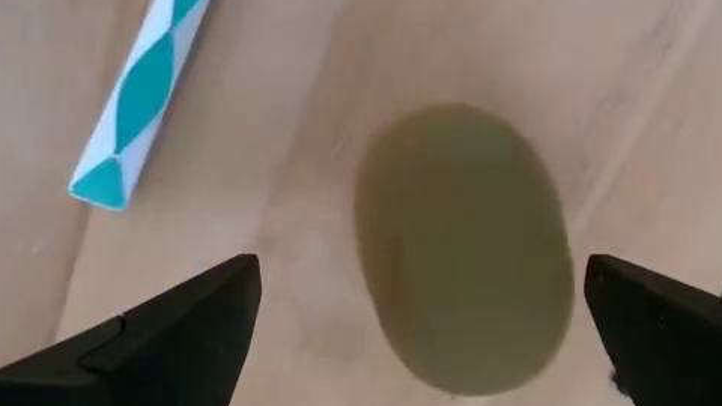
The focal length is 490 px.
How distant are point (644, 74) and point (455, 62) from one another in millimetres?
55

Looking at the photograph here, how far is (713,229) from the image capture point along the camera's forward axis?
149mm

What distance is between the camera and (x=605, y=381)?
16.5 cm

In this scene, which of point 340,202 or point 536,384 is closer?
point 340,202

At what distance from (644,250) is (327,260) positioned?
3.95 inches

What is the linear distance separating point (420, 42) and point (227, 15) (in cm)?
5.0

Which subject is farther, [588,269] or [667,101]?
[667,101]

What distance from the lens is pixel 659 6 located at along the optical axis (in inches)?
5.02

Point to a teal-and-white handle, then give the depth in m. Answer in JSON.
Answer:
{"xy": [155, 63], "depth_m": 0.121}

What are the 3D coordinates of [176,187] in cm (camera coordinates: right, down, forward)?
(-5.1, -0.4, 13.8)

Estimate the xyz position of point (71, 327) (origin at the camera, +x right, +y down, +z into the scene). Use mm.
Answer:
(-87, 37, 150)

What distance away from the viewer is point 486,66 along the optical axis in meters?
0.131

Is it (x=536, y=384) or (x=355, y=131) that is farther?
(x=536, y=384)

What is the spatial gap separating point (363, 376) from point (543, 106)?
10.1cm

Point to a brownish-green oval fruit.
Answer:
(462, 245)

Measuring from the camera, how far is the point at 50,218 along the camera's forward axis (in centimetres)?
13.9

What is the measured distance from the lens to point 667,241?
0.150m

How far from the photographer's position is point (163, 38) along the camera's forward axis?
0.393 ft

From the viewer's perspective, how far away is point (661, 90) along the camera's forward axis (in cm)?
13.5
